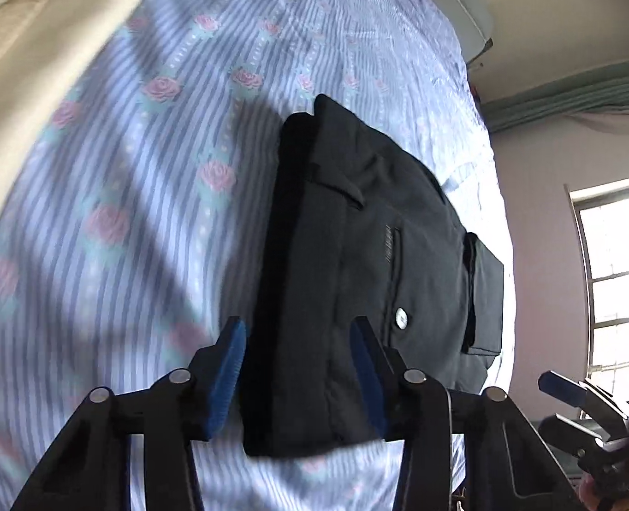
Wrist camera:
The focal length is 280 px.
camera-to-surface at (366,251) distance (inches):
7.8
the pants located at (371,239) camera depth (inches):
8.0
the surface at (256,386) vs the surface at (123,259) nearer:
surface at (123,259)
